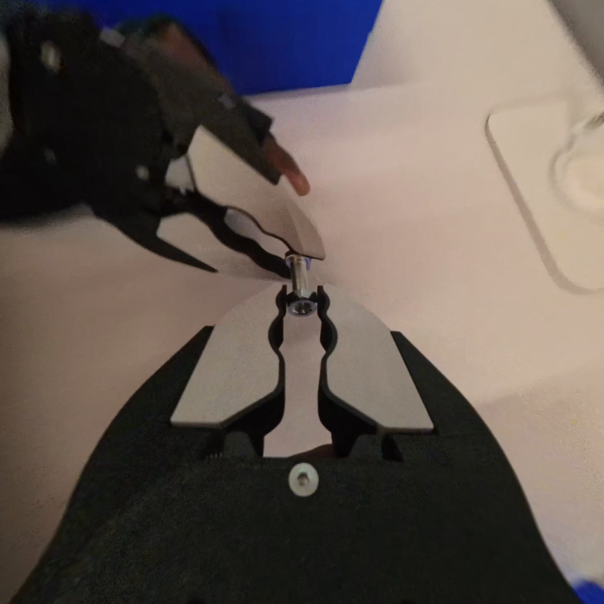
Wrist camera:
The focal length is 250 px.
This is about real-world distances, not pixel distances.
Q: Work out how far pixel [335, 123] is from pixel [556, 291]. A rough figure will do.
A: 28 cm
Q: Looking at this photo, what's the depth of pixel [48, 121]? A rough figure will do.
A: 11 cm
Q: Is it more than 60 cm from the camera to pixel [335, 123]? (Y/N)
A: N
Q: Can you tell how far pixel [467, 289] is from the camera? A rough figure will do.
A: 25 cm
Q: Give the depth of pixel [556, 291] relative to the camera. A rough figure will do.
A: 25 cm
